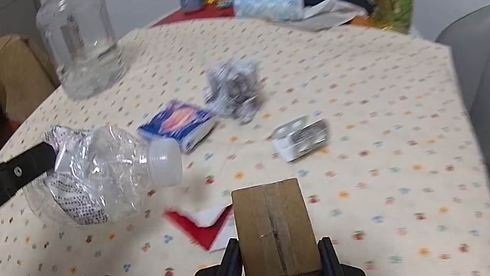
Counting sideways only, which of the blister pack seen at <300, 137> or the red-and-white wrapper seen at <203, 221> sits farther from the right side of the frame? -> the red-and-white wrapper
From the camera's view, which side of the blister pack seen at <300, 137> should you push, left or right, to slide it toward the blue packet seen at <180, 123>? -> right
With image rows numbered from the top starting at zero, is the row number of the blue packet seen at <180, 123> smaller than that of the red-and-white wrapper seen at <203, 221>? -> yes
